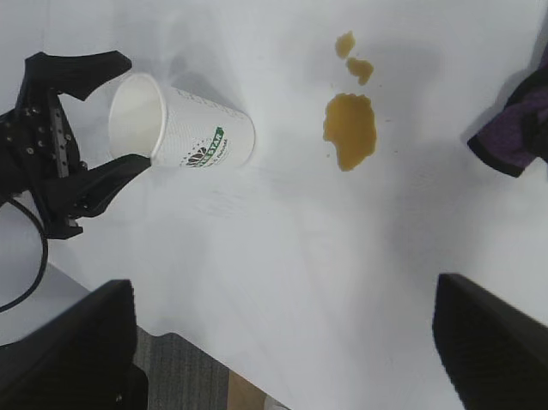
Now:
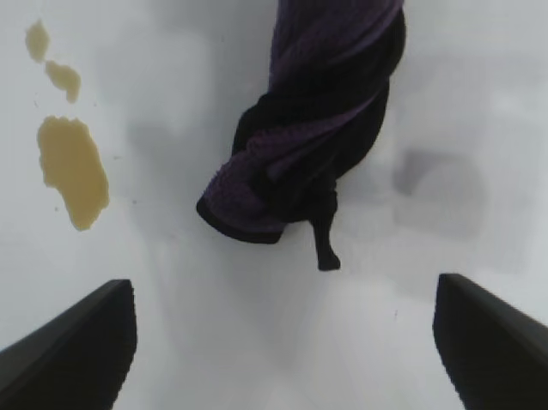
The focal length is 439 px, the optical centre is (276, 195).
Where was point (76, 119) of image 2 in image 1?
[362, 95]
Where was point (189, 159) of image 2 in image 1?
[449, 122]
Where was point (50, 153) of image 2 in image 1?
[334, 118]
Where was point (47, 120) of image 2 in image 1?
[338, 96]
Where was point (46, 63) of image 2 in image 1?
[348, 59]
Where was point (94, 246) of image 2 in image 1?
[353, 183]
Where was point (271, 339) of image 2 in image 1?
[494, 254]
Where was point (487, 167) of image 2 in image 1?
out of view
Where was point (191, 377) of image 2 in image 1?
[414, 283]
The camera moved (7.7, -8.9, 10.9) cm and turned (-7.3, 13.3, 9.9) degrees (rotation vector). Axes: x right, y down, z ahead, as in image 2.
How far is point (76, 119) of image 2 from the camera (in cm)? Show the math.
In image 1: (362, 95)
Lens distortion: small
With the camera's turn undone = (362, 95) rotated by (7.3, -13.3, -9.9) degrees = (237, 31)
Shift in x = 237 - 76 = 161 px
Pixels from centre = 237 - 276 = -39 px
Depth = (focal length * move right - pixels from centre * move ahead) / shift = (439 * 7.7 - (-39) * 10.9) / 161 = (3380.3 - (-425.1)) / 161 = 3805.4 / 161 = 23.6 cm
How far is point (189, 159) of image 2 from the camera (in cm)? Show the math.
In image 1: (449, 122)
Lens distortion: small
With the camera's turn undone = (449, 122) rotated by (7.3, -13.3, -9.9) degrees = (324, 49)
Shift in x = 324 - 189 = 135 px
Pixels from centre = 324 - 276 = 48 px
Depth = (focal length * move right - pixels from centre * move ahead) / shift = (439 * 7.7 - 48 * 10.9) / 135 = (3380.3 - 523.2) / 135 = 2857.1 / 135 = 21.2 cm
